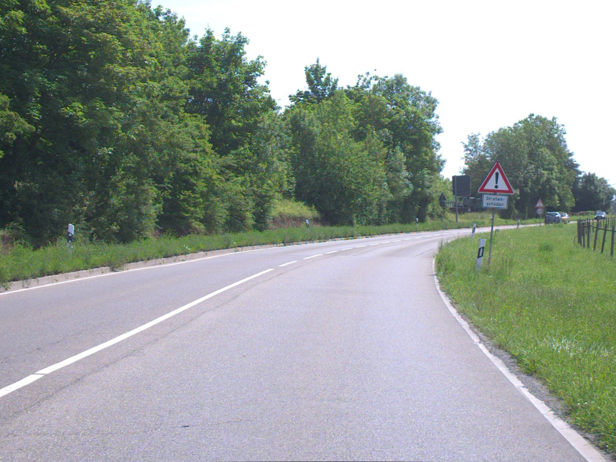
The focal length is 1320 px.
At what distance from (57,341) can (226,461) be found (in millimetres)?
6935

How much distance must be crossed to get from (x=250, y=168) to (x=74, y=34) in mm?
31688

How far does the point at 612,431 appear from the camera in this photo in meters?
8.64

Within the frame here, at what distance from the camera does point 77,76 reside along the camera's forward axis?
43196mm

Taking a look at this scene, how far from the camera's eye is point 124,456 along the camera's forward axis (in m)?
7.83

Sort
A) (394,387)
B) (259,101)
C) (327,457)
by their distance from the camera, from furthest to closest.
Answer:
(259,101)
(394,387)
(327,457)

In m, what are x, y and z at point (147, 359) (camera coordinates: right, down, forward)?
(-1.55, 1.24, 12.79)

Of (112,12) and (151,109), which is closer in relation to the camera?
(112,12)

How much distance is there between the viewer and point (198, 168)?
192ft

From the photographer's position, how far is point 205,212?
62.6 meters

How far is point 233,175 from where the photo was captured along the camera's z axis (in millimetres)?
64298

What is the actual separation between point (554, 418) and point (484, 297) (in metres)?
11.1

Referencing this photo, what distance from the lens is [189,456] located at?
7.92 m

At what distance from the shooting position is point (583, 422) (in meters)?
9.41

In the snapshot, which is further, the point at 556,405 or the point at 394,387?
the point at 394,387

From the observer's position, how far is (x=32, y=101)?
42.1 meters

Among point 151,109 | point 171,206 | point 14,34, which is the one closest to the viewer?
point 14,34

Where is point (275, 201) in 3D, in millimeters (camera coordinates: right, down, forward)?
(-1765, -1580, 70865)

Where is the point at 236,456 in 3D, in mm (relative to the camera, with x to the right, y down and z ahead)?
(-429, 1356, 7987)

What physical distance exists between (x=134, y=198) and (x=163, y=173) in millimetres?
9523

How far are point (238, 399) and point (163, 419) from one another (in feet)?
3.50

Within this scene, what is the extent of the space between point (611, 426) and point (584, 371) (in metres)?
2.39

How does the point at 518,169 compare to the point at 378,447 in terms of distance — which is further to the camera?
the point at 518,169
